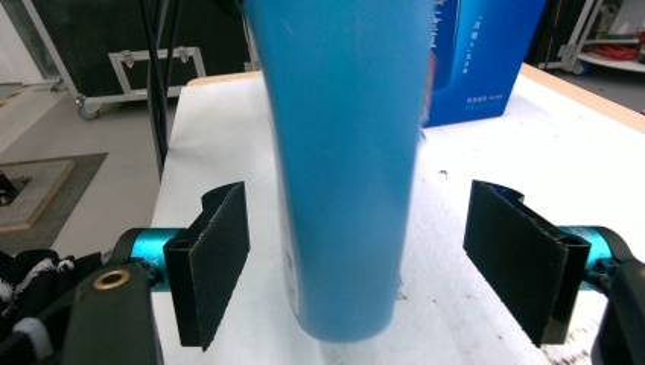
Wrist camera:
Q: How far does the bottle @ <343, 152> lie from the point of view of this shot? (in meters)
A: That's 0.099 m.
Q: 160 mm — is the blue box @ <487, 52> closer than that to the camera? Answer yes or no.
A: No.
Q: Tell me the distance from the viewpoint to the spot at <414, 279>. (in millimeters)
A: Depth: 219 mm.
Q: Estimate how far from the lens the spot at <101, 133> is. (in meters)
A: It's 1.785 m away.
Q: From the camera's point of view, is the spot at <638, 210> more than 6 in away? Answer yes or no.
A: Yes.
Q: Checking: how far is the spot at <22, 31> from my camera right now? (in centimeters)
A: That's 226.4 cm.
